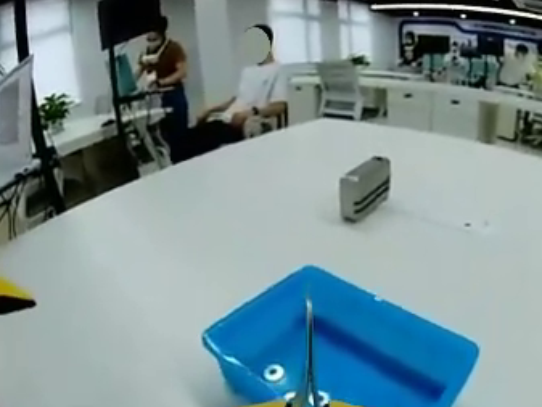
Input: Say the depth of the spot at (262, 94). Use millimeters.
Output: 2192mm
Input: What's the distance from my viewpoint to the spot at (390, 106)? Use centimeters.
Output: 256.5cm
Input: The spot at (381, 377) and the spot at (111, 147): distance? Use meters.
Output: 2.427m
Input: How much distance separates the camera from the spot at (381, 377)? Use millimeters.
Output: 234mm
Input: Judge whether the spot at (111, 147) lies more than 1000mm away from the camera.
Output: Yes
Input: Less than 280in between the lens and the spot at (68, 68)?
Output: Yes
